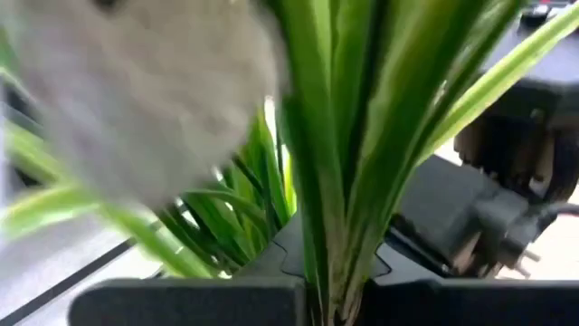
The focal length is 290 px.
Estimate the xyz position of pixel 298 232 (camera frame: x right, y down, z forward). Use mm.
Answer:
(2, 18, 81)

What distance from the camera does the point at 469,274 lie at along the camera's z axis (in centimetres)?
14.4

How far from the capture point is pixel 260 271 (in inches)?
2.42

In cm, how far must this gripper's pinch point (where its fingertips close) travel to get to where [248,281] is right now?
7.5

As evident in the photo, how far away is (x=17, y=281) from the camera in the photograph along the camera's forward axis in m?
1.255

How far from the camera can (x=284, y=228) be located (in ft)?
0.276

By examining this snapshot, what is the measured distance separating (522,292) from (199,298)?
3.9cm

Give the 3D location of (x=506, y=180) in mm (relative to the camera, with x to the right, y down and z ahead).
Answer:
(111, 8, 150)

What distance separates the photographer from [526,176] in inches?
5.74

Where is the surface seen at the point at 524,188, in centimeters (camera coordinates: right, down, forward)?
(11.9, 1.2, 14.8)

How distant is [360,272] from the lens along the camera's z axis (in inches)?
2.48

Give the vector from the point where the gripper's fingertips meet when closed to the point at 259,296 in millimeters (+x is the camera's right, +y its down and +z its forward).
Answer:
(-14, -3, -74)

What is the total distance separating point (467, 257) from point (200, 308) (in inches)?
5.60

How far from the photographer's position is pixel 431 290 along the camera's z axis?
3.6cm

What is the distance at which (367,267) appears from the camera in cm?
6.3

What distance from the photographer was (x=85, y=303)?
0.118 feet
